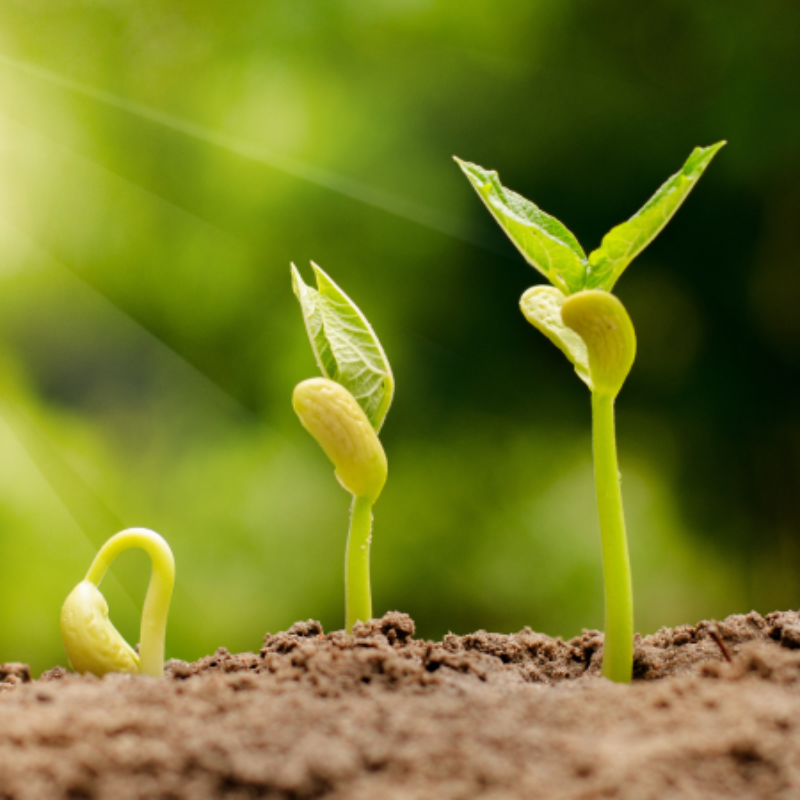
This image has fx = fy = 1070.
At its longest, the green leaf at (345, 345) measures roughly 2.9 cm.
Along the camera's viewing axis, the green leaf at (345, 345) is 17.2 cm out.
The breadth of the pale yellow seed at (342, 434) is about 0.8 cm.
